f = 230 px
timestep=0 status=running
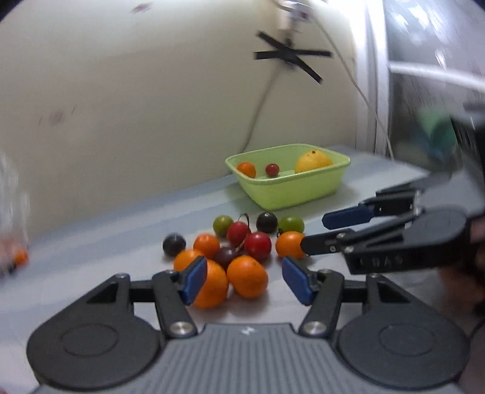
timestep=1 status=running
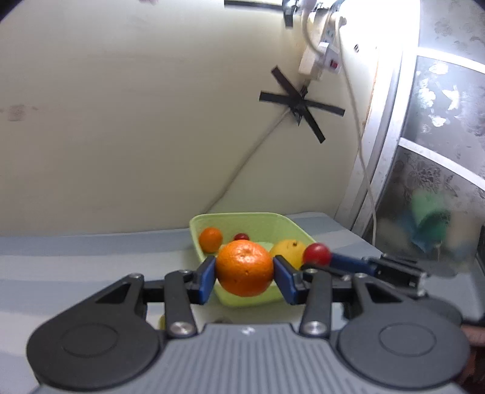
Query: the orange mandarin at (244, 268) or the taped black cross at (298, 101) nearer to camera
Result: The orange mandarin.
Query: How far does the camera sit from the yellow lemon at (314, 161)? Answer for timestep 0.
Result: Approximately 12.7 inches.
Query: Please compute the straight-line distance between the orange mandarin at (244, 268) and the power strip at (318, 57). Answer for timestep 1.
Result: Approximately 13.6 inches.
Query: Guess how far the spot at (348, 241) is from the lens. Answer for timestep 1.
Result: Approximately 17.7 inches.
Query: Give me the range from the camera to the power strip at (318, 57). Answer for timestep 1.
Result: Approximately 11.6 inches.
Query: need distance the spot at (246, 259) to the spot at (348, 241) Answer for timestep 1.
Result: Approximately 15.1 inches.
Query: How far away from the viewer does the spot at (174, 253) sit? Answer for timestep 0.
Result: Approximately 9.5 inches.
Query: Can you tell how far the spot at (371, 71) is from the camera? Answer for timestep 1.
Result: Approximately 17.1 inches.
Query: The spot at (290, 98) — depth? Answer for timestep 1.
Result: Approximately 14.6 inches.
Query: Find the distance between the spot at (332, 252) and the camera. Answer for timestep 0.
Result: Approximately 6.6 inches.
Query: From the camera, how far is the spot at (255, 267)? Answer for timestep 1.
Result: Approximately 5.2 inches.
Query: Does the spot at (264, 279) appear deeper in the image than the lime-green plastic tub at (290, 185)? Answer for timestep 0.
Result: No.
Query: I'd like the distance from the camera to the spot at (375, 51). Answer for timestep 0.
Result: Approximately 17.6 inches.
